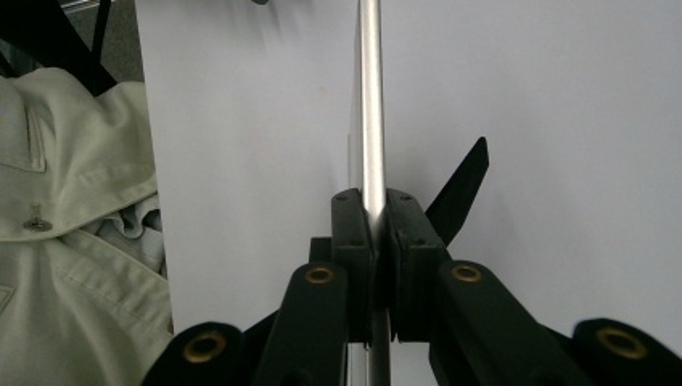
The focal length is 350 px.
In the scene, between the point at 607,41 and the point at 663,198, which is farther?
the point at 607,41

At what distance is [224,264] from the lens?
0.950 feet

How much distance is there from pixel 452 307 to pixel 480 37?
311 millimetres

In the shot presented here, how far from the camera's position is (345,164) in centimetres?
29.7

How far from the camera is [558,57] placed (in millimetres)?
298

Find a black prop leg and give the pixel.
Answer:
(460, 192)

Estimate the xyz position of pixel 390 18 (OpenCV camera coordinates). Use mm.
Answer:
(47, -162, 321)

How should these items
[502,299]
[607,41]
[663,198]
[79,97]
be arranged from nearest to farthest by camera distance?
[502,299] < [663,198] < [607,41] < [79,97]

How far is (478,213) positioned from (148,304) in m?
0.299

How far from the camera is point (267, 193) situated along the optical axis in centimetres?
29.9

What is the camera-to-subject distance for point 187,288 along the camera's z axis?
0.288m

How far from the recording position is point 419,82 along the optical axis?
306 millimetres

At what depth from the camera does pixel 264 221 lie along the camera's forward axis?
0.965 ft

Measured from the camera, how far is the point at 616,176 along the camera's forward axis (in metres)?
0.273

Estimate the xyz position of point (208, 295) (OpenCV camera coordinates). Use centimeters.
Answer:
(-10.8, 8.3, 28.5)

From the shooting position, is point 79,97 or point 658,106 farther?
point 79,97

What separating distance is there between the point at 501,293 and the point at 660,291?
0.284 meters

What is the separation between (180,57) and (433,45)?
0.780 feet
